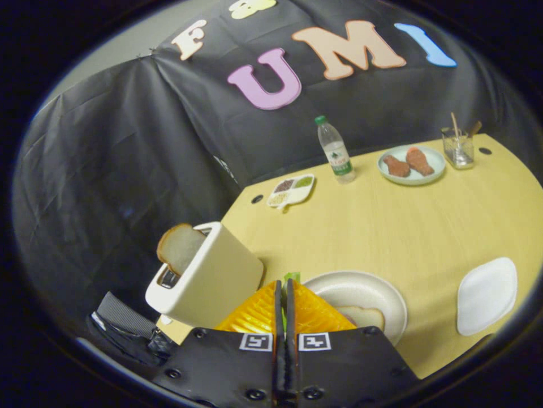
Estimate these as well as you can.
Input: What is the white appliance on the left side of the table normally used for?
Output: It is normally used for toasting slices of bread.
Input: What's nearer the camera in this picture, point column 439, row 195 or the small sectioned dish at pixel column 292, row 190?
Output: point column 439, row 195
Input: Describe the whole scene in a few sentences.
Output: A gripper with orange-yellow fingers reaches over a pale wooden table set with food items. On the table are a toaster holding bread, several plates, a bottle, a divided dish and a clear container with sticks in it. Dark fabric hangs behind the table with large colourful letters on it.
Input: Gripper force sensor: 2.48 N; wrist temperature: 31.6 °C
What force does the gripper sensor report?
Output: 2.48 N
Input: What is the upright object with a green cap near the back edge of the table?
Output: It is a clear plastic bottle with a green and white label.
